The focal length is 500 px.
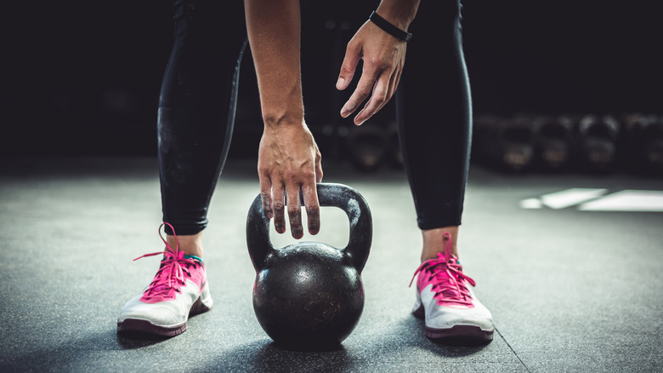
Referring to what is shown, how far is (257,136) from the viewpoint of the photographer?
479cm

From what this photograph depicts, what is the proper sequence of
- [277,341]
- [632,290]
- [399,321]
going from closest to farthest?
[277,341], [399,321], [632,290]

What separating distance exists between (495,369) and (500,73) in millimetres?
5019

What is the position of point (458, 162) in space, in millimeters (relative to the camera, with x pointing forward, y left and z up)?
(1033, -261, 50)

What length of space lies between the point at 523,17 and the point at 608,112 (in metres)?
1.40

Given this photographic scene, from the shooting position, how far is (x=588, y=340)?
91cm

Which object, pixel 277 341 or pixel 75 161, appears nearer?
pixel 277 341

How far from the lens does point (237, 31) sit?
40.5 inches

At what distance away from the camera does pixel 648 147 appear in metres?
3.80

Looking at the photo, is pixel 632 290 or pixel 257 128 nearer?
pixel 632 290

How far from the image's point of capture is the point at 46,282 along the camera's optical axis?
1.15m

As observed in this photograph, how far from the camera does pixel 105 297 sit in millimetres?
1078

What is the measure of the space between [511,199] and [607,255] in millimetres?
1116

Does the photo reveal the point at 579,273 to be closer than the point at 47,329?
No

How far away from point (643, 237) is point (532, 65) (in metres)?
3.83

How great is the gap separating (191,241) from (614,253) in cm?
133

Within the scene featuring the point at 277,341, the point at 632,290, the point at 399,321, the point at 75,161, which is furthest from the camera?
the point at 75,161

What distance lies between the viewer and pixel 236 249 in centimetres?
156

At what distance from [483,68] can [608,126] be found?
1637mm

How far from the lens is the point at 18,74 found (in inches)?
179

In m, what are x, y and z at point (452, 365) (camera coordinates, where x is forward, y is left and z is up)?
(0.80, -0.19, -0.28)

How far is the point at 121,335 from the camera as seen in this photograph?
2.91 feet

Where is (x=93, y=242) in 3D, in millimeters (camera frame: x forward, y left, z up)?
(1564, 741, -173)
